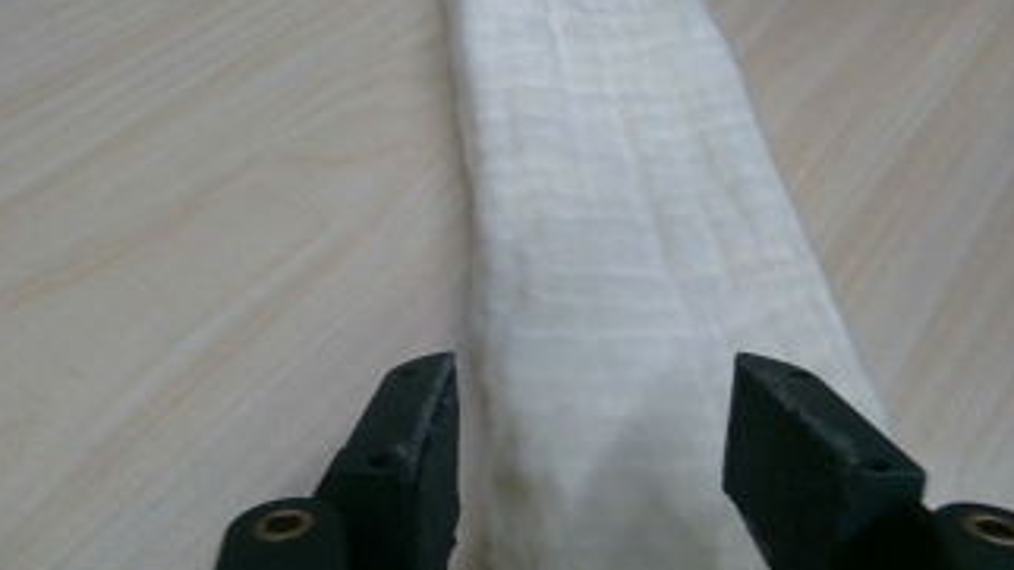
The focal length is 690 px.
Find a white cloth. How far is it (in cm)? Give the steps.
Position in the image: (650, 275)
Edge pixels: (477, 344), (838, 315)
Apparent size = √((838 − 477)² + (344 − 315)²) = 362 px
True size ≈ 8.5 cm
Depth = focal length × true size / apparent size = 690 × 8.5 / 362 = 16.2 cm
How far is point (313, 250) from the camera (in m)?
0.159
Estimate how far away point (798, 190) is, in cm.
17.9
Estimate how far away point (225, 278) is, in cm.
15.4
